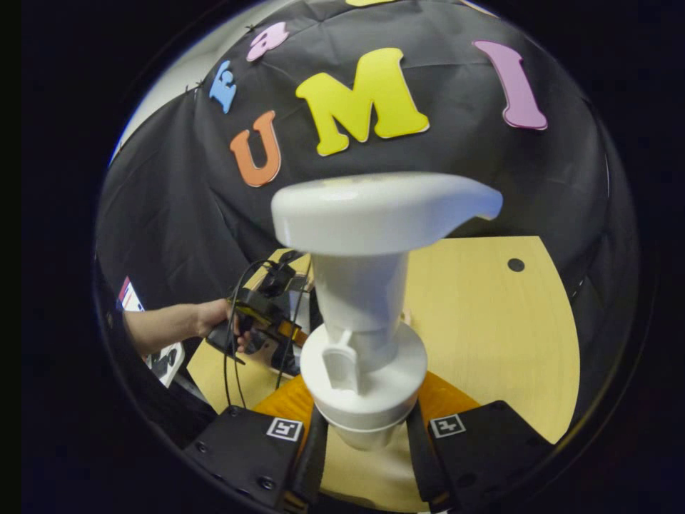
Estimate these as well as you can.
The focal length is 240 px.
(1) Please report the distance between the lens and the pump bottle at (364, 285). Reply in plain English.
Solution: 2.1 inches from the camera.
(2) For this image, determine the depth of pixel (541, 178). Reply in plain English.
Solution: About 18.7 inches from the camera.
(3) what's the real distance pixel (422, 361) to pixel (366, 141)
Reply in plain English.
Solution: It comes to 27.9 inches.
(4) depth from camera for pixel (307, 166)
Reply in plain English.
Solution: Depth: 30.5 inches.
